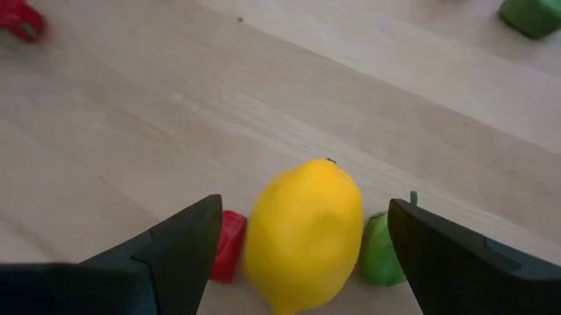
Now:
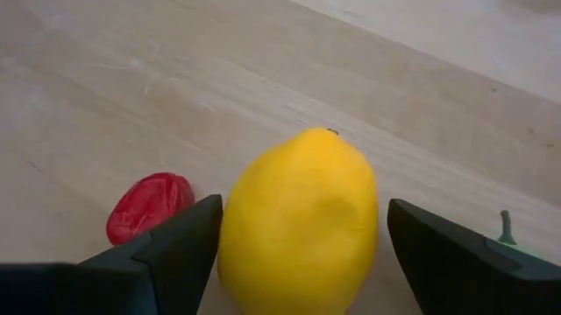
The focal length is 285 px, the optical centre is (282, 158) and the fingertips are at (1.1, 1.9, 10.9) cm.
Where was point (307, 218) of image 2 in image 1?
[309, 229]
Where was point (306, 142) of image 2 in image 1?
[310, 171]
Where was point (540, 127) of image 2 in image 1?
[504, 158]
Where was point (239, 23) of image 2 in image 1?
[257, 63]
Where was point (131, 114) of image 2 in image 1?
[171, 138]
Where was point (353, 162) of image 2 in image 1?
[346, 186]
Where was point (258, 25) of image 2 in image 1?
[272, 66]
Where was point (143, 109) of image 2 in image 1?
[180, 134]
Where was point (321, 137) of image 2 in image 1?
[322, 167]
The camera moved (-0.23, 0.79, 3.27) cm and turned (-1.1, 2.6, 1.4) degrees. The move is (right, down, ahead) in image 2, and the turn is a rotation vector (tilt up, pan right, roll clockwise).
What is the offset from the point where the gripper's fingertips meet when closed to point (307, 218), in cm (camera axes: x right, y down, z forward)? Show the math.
Same point in image 1: (309, 229)
Lens distortion: small, but the point shifts too little to triangulate reliably
Depth by eye ~ 8.2 cm
Right of the camera = (x - centre x) * depth / focal length = (307 - 282) * 8.2 / 285 = 0.7 cm
Down from the camera = (y - centre y) * depth / focal length = (218 - 158) * 8.2 / 285 = 1.7 cm
From the fingertips = (right, down, depth) - fingertips = (0.7, 1.7, 8.2) - (1.1, 1.9, 10.9) = (-0.4, -0.2, -2.7) cm
If I closed now, would that point be between the fingertips? maybe
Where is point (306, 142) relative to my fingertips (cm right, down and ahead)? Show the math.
Same point in image 1: (310, 171)
Lens distortion: small
With the camera's turn undone = (310, 171) rotated by (1.1, -2.6, -1.4) degrees = (297, 165)
Parallax in y = 165 - 142 = 23 px
Pixels from centre = 165 - 158 = 7 px
Depth = (focal length * move down - pixels from centre * move ahead) / parallax = (285 * 0.79 - 7 * 3.27) / 23 = (225.15 - 22.89) / 23 = 202.26 / 23 = 8.8 cm
Right of the camera = (x - centre x) * depth / focal length = (306 - 282) * 8.8 / 285 = 0.7 cm
Down from the camera = (y - centre y) * depth / focal length = (142 - 158) * 8.8 / 285 = -0.5 cm
From the fingertips = (right, down, depth) - fingertips = (0.7, -0.5, 8.8) - (1.1, 1.9, 10.9) = (-0.4, -2.4, -2.1) cm
If I closed now, would that point be between the fingertips? no
